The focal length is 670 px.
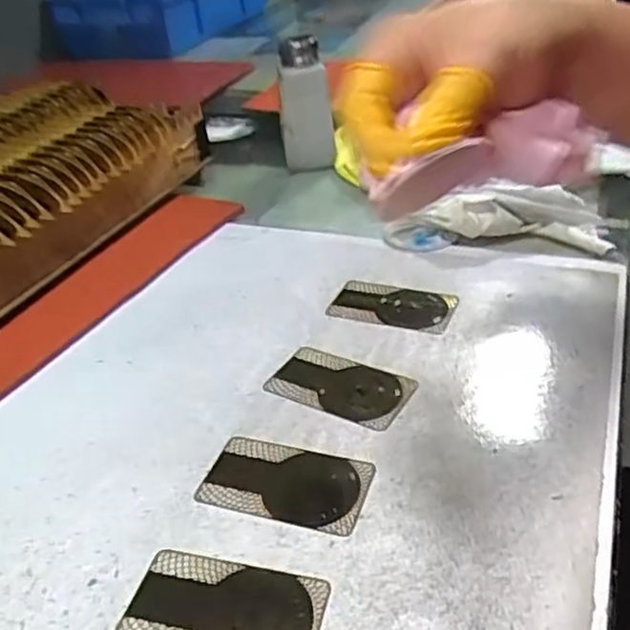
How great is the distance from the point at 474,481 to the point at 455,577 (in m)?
0.057

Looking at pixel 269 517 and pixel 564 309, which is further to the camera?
pixel 564 309

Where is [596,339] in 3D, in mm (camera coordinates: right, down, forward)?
(176, 15, 422)

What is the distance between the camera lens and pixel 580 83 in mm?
284

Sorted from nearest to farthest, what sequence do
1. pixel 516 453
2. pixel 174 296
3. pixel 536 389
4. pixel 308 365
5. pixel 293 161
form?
1. pixel 516 453
2. pixel 536 389
3. pixel 308 365
4. pixel 174 296
5. pixel 293 161

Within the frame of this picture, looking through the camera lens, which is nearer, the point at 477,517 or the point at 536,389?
the point at 477,517

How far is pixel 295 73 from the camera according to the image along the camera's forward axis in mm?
662

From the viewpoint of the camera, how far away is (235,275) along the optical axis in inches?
21.31

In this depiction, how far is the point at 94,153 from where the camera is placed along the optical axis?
552mm

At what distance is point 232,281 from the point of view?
1.756 feet

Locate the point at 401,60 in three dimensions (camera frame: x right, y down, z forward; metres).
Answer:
(0.033, -0.096, 0.254)

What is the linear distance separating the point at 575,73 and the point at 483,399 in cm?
18.7

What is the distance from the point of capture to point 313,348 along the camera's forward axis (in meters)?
0.453

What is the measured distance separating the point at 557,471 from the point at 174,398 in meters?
0.228

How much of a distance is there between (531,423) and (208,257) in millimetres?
311

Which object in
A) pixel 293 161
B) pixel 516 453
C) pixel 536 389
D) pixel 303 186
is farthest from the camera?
pixel 293 161

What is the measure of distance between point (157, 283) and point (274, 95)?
41.6cm

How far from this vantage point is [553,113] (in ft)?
0.908

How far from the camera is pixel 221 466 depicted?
1.203 feet

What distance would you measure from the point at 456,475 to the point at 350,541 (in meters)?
0.067

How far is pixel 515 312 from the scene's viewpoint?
45.9cm

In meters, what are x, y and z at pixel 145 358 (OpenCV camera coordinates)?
(-0.115, 0.029, 0.457)
